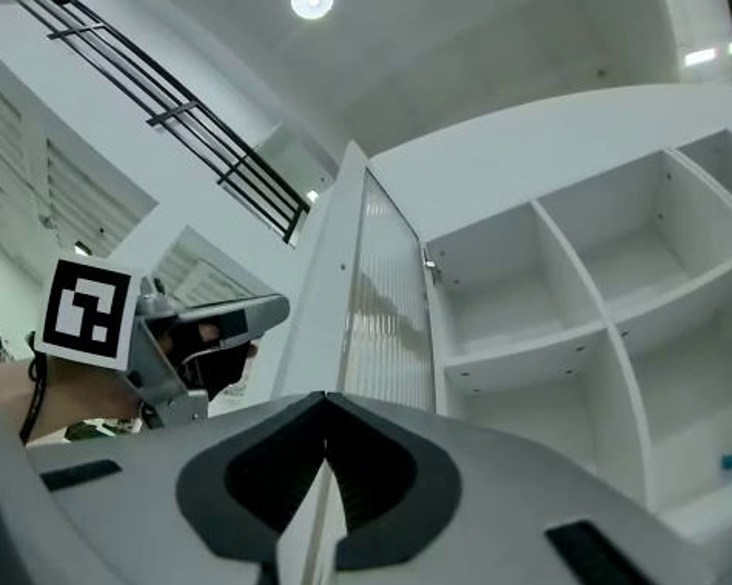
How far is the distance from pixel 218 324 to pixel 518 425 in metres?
0.57

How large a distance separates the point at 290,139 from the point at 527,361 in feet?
12.67

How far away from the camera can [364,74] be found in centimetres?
268.6

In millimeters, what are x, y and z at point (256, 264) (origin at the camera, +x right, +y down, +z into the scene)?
(-768, -202, 1515)

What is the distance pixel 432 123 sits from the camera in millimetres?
3238

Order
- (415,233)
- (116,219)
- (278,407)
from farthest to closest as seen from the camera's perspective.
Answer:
(116,219) → (415,233) → (278,407)

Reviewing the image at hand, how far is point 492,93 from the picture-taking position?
2688 mm

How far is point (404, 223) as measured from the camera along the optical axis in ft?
1.54

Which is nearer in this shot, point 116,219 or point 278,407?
point 278,407

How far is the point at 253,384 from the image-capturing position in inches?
44.14

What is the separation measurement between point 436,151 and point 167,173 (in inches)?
70.66

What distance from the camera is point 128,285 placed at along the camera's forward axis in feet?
0.31

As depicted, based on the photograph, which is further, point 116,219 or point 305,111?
point 305,111

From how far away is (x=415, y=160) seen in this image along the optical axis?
151.3cm

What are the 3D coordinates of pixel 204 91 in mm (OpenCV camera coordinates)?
(-1859, -2477, 1833)

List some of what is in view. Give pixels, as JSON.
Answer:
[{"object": "door", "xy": [362, 282]}]

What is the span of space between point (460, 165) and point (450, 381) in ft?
3.89

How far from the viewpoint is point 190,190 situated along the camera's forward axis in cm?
118.3
